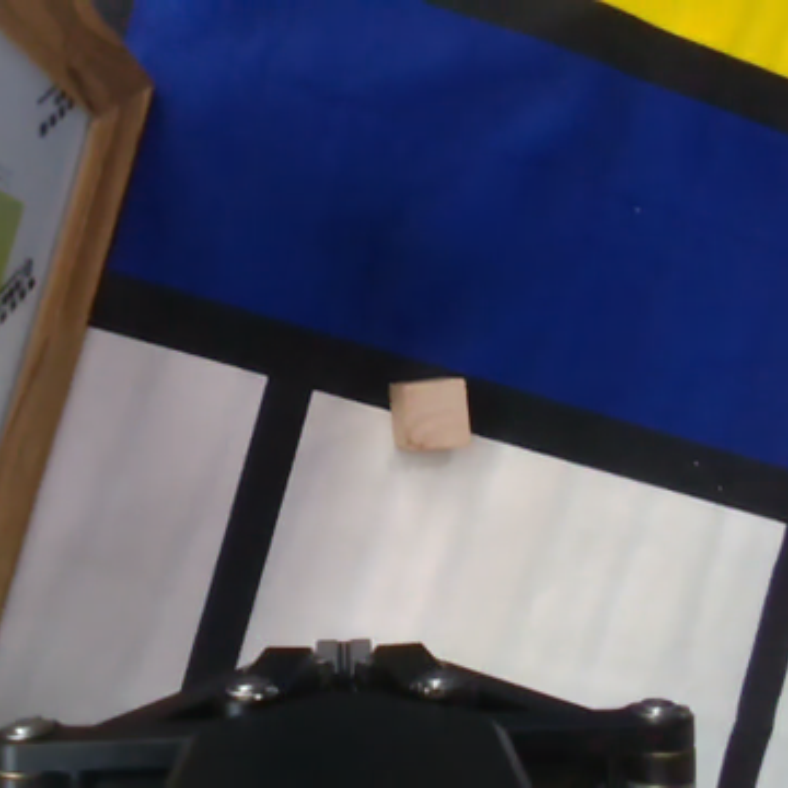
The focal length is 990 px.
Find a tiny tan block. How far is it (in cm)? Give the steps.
Location: (432, 401)
Endpoints: (392, 420), (466, 412)
Span in pixels = √((466 - 392)² + (420 - 412)²) = 74 px
Real span ≈ 3.4 cm
Depth = focal length · real span / span in pixels = 990 · 3.4 / 74 = 45.5 cm
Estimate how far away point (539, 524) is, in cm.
46.8
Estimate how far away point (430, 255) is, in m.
0.456
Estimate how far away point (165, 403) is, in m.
0.435
